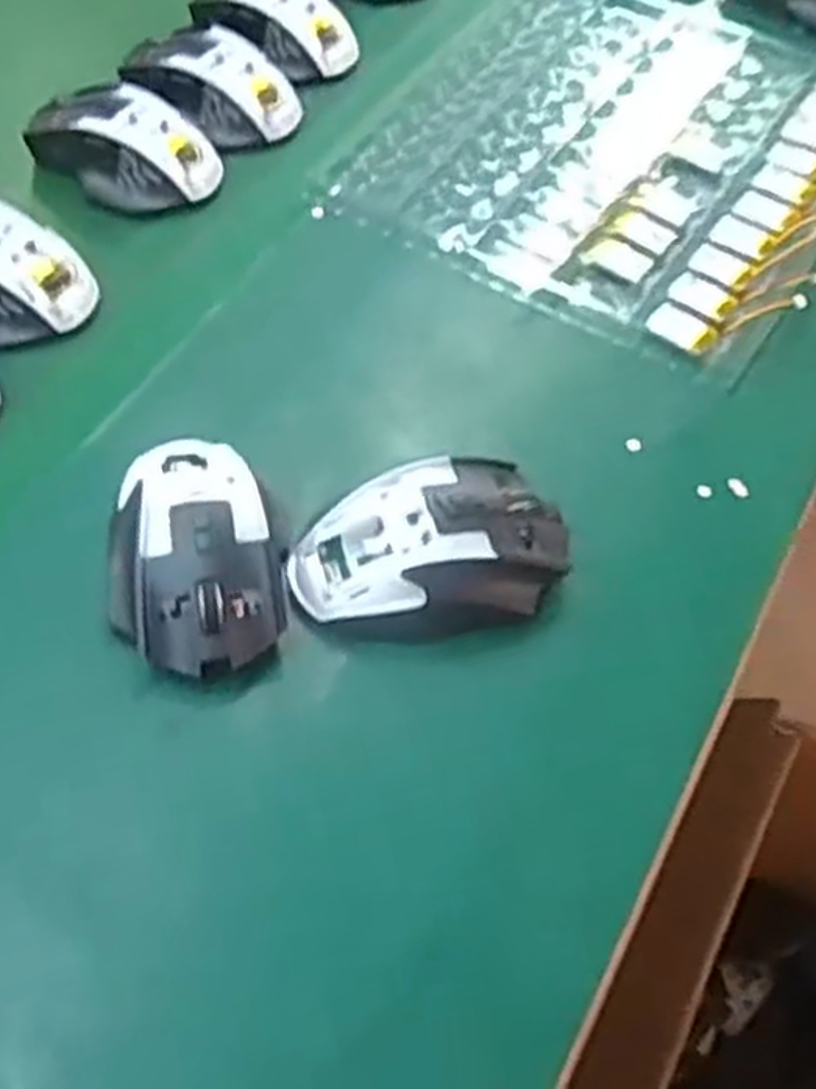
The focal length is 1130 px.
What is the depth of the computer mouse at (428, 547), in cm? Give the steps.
Opposite edges: (285, 578), (566, 524)
True size ≈ 12.0 cm
Size in the image = √((566 - 285)² + (578 - 524)²) = 286 px
Distance from the camera = focal length × true size / size in the image = 1130 × 12.0 / 286 = 47.4 cm
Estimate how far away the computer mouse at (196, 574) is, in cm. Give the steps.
Opposite edges: (196, 438), (196, 680)
True size ≈ 10.1 cm
Size in the image = 680 - 438 = 242 px
Distance from the camera = focal length × true size / size in the image = 1130 × 10.1 / 242 = 47.2 cm
